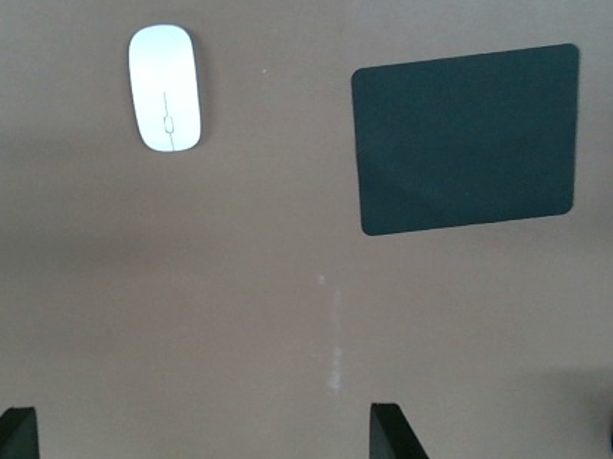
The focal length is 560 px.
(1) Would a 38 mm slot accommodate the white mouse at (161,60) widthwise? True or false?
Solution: false
